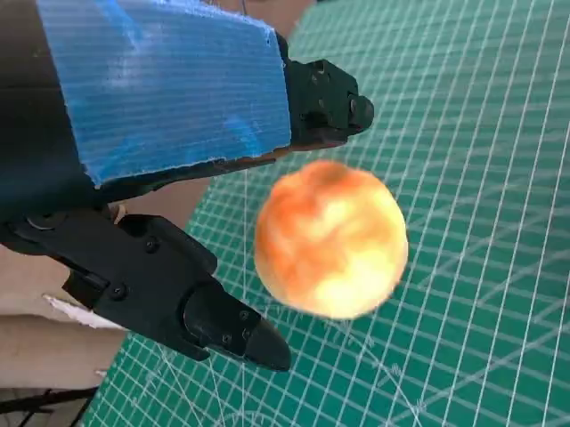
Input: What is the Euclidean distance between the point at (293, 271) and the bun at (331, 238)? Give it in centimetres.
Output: roughly 2.2 cm
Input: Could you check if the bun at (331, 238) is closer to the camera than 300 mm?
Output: yes
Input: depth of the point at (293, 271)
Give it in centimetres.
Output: roughly 14.7 cm
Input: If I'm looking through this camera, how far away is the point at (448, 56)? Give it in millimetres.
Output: roughly 217 mm
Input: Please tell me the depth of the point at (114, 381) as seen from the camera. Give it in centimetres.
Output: roughly 22.2 cm
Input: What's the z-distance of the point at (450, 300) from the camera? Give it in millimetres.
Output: roughly 152 mm
